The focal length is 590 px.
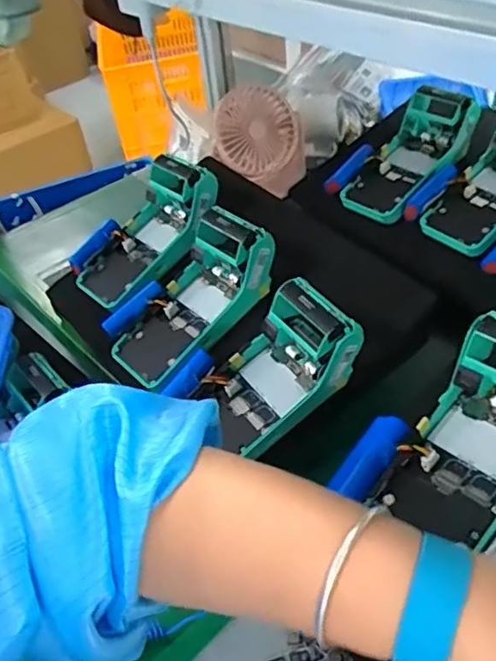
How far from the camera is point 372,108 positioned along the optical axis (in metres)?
0.94

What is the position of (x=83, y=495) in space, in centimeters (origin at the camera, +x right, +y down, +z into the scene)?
(-6.9, 7.0, 24.9)

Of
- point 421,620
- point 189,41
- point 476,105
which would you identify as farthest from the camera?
point 189,41

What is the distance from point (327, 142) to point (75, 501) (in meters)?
0.68

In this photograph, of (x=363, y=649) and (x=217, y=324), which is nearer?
(x=363, y=649)

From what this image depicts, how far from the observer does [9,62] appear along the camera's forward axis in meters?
1.44

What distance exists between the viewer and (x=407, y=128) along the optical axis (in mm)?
678

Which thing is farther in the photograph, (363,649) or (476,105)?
(476,105)

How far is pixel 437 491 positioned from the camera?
1.244 ft

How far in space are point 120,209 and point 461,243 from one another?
0.46 m

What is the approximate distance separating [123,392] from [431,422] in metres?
0.23

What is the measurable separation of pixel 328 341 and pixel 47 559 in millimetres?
255

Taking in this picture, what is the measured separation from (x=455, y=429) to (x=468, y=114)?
39.8cm

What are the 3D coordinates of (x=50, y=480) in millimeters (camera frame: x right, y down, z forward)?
(-86, 65, 256)

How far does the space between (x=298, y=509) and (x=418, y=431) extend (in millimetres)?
162

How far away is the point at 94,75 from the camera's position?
2411 millimetres

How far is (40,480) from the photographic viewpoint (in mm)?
256

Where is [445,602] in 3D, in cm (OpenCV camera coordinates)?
(7.9, 10.9, 23.3)

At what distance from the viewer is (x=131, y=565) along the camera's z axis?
24.2cm

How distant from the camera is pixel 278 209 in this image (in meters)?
0.62

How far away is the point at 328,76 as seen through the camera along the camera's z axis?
3.027 ft

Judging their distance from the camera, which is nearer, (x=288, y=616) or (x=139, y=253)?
(x=288, y=616)

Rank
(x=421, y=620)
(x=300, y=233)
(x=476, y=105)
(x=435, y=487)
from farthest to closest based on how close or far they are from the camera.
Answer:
(x=476, y=105), (x=300, y=233), (x=435, y=487), (x=421, y=620)
